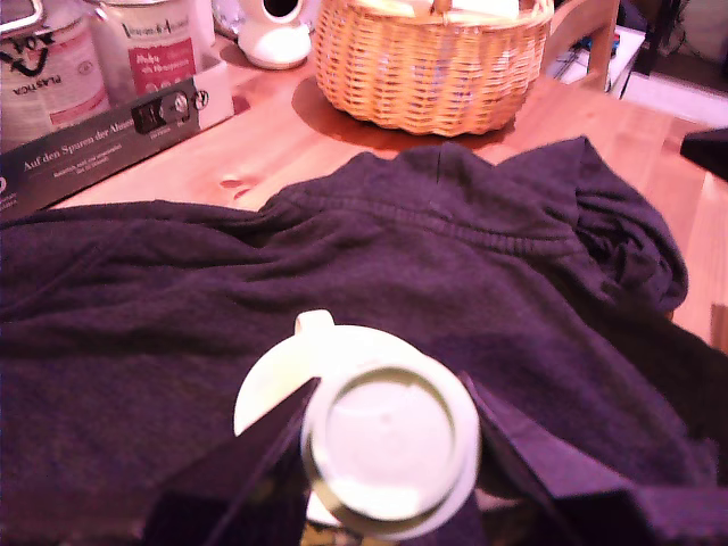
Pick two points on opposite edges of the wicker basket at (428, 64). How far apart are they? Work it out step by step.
Real size: about 21.4 cm
Edge pixels: (315, 68), (539, 68)
Size in the image = 539 - 315 = 224 px
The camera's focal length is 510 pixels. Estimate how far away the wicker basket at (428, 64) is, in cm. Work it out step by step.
Depth = focal length * real size / size in the image = 510 * 21.4 / 224 = 48.7 cm
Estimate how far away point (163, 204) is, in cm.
36.2
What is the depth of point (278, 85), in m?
0.569
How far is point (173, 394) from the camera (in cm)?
27.8
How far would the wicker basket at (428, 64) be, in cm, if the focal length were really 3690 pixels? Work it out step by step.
Depth = focal length * real size / size in the image = 3690 * 21.4 / 224 = 352.5 cm
